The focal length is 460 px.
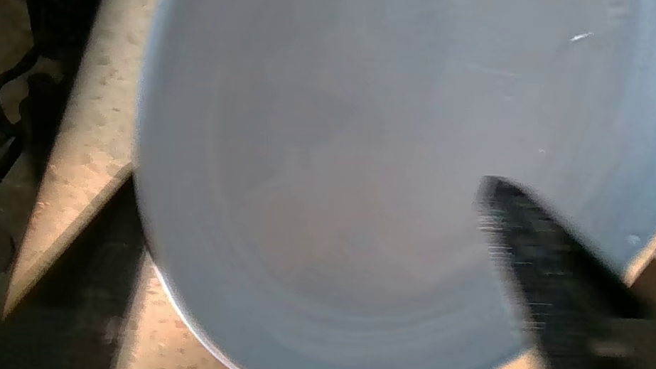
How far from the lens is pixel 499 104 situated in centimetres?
17.6

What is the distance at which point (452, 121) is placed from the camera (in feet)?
0.547

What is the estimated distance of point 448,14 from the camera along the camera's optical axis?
0.497 ft

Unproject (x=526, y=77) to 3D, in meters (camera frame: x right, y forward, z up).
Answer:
(0.073, 0.179, 0.039)

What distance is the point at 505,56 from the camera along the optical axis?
0.173m

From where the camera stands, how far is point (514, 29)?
0.169 m

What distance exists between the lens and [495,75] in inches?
6.80

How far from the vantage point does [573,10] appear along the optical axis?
173 millimetres

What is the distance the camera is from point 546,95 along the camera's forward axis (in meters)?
0.183

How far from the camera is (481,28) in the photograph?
162mm
